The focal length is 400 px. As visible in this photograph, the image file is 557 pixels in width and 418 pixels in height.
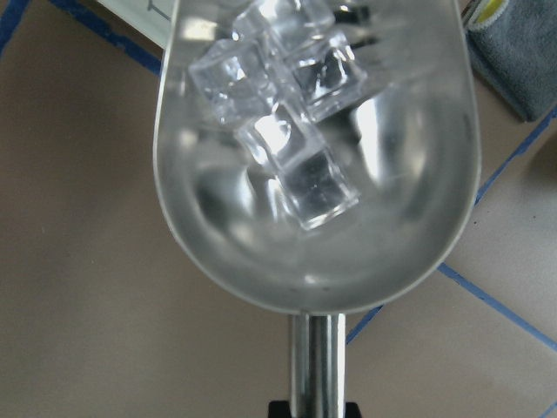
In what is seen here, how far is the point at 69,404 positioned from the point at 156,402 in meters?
0.081

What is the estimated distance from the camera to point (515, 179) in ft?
1.312

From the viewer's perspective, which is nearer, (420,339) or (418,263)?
(418,263)

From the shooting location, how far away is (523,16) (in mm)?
314

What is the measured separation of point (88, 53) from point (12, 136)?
0.079 m

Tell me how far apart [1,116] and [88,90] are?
6.0 centimetres

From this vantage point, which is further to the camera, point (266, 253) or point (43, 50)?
point (43, 50)

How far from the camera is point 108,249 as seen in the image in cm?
32.9

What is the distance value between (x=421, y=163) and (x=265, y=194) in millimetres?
57

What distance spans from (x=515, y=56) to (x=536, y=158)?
0.119 metres

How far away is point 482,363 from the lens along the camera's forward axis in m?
0.514

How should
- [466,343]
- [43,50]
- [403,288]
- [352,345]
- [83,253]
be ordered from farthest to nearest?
1. [466,343]
2. [352,345]
3. [83,253]
4. [43,50]
5. [403,288]

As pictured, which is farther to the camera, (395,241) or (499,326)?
(499,326)

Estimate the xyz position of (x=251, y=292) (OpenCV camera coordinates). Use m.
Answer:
(-0.008, 0.026, 0.124)

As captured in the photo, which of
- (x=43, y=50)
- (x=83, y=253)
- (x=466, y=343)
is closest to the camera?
(x=43, y=50)

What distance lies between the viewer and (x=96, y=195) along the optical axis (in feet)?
1.011

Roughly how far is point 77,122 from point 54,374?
0.237 metres

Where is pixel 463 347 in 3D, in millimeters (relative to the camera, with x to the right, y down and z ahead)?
(224, 170, 490)

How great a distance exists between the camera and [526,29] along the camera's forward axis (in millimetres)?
319

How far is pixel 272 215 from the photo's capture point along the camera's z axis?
0.140 m

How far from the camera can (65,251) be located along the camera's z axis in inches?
12.65

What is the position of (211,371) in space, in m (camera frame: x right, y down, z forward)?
(-0.070, 0.167, 0.412)

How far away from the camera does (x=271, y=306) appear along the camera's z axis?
0.118 m
